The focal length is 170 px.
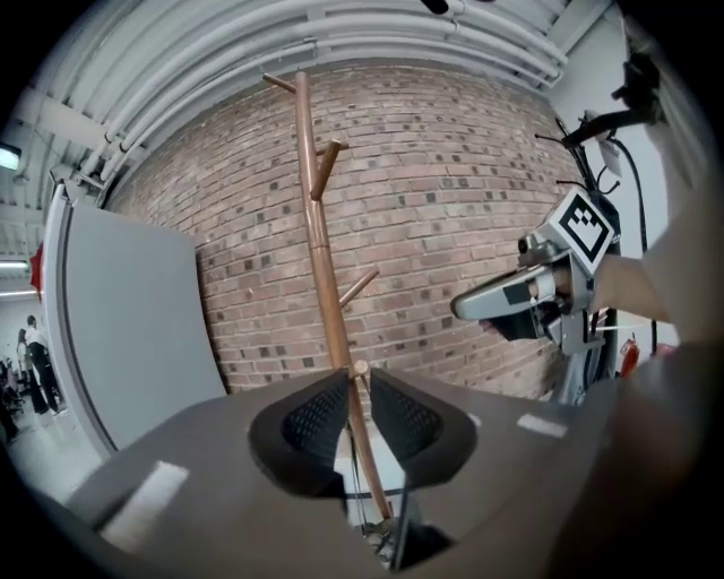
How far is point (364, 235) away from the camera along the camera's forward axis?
1.895ft

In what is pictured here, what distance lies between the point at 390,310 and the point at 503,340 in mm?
526

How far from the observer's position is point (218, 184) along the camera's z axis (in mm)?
577

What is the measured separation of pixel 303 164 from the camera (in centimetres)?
24.3

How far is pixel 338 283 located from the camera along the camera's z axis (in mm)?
586

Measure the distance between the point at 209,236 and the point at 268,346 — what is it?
54.6cm

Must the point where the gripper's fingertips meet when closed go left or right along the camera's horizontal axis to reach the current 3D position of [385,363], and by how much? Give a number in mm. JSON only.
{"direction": "right", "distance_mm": 80}

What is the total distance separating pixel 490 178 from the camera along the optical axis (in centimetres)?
56.2

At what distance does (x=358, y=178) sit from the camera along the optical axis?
570 mm

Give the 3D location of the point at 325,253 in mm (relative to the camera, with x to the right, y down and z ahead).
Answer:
(-53, -50, 244)

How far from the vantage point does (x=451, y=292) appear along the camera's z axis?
58.2cm

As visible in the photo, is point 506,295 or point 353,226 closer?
point 506,295

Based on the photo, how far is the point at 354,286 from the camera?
10.67 inches

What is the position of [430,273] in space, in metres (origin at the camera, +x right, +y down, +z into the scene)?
(0.245, -0.053, 0.580)

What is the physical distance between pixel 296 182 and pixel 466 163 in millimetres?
706

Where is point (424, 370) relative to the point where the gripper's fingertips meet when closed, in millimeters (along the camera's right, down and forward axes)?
(235, 264, 486)

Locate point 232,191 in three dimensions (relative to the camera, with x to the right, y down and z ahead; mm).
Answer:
(-559, -420, 578)

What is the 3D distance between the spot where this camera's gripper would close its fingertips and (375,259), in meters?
0.496

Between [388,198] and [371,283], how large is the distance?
31.5 centimetres

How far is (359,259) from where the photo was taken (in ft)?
1.908

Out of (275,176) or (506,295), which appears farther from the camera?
(275,176)

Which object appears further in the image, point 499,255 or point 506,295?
point 499,255

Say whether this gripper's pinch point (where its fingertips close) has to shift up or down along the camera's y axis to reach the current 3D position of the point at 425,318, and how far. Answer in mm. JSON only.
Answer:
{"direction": "down", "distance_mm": 56}

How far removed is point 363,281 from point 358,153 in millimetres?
592

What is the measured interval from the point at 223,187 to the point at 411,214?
0.823m
